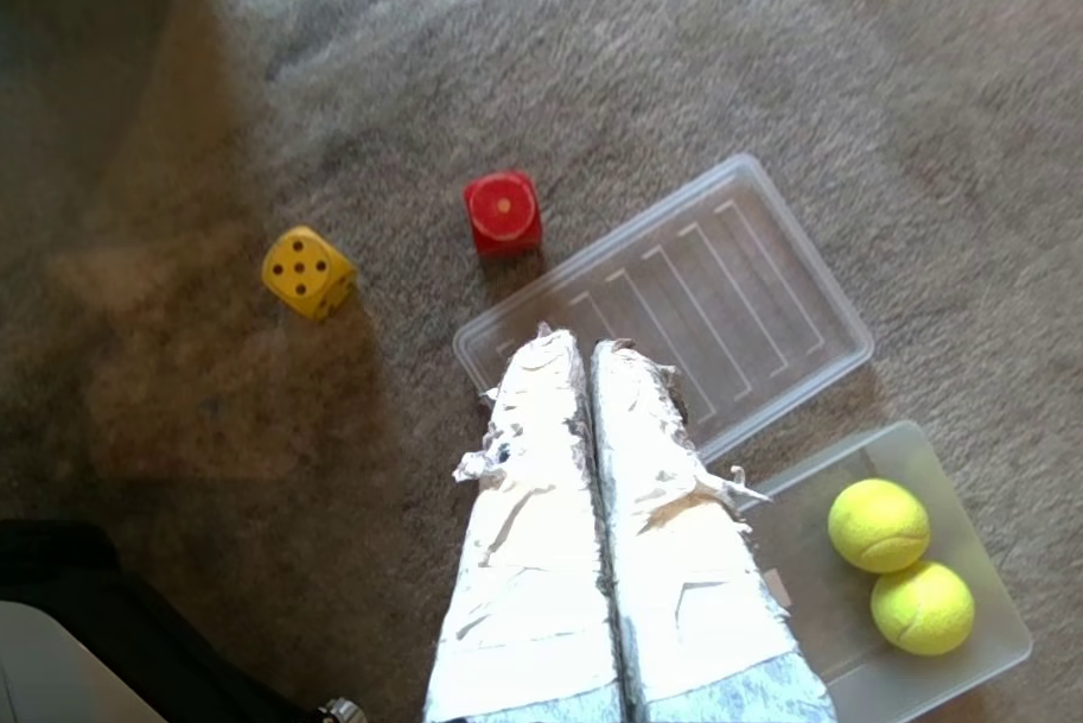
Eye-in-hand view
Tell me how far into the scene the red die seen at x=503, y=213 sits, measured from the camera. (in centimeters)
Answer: 54.0 cm
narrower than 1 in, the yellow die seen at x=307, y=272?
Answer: No
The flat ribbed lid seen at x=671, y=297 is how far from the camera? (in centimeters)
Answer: 58.1 cm
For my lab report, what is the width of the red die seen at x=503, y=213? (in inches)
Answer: 2.0 in
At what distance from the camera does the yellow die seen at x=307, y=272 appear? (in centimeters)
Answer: 53.8 cm
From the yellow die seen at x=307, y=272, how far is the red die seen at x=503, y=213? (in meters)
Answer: 0.144 m
